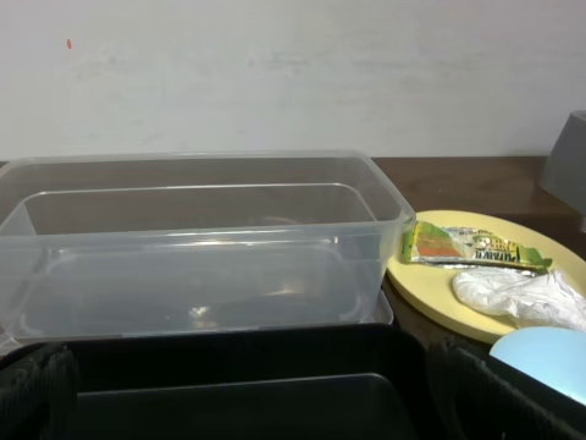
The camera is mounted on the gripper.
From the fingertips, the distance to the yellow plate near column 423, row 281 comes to 309 mm.
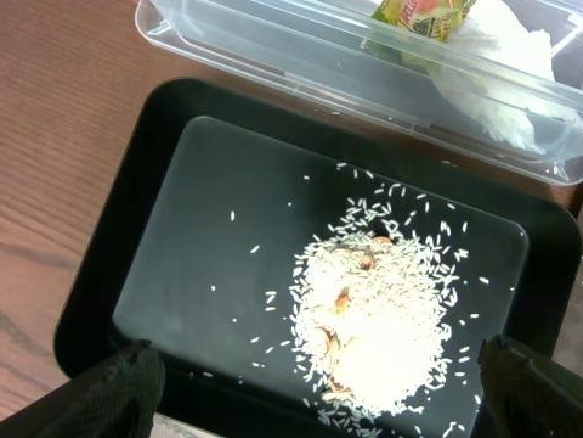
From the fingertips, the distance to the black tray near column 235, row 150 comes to 198 mm.
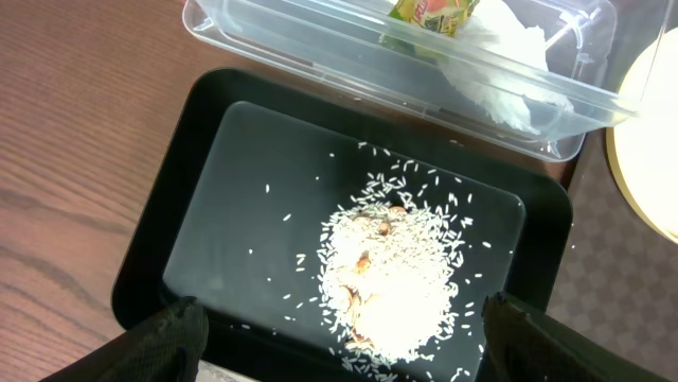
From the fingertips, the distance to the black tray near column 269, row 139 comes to 195 mm.
